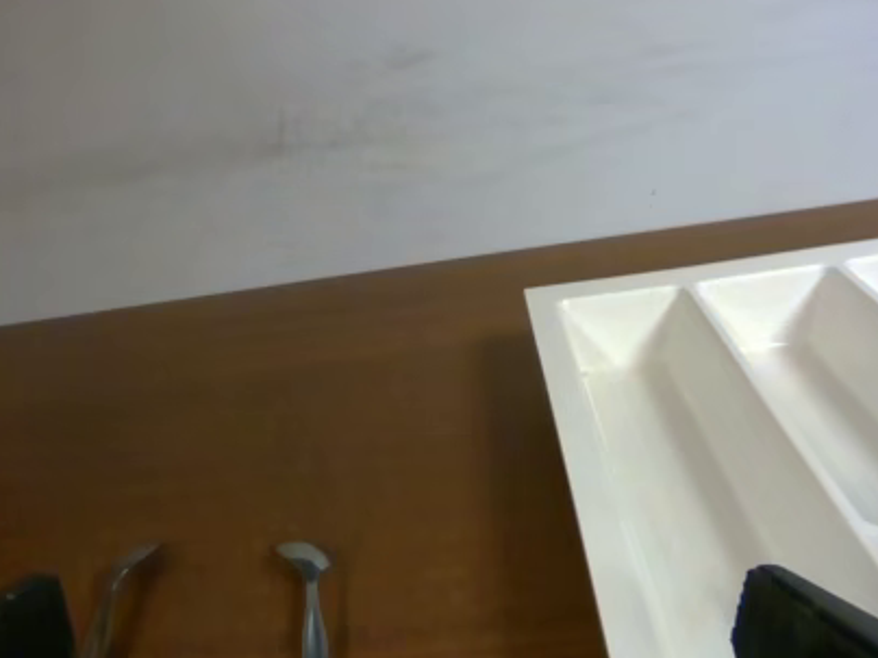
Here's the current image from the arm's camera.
Which sideways nudge to the shiny metal spoon seen at (307, 559) is the risky one with the thin metal utensil seen at (98, 635) nearby, left or right from the camera's view?
left

To make space for a caption beside the thin metal utensil seen at (98, 635), away from the shiny metal spoon seen at (307, 559), should the image be padded on the right or left edge?
left

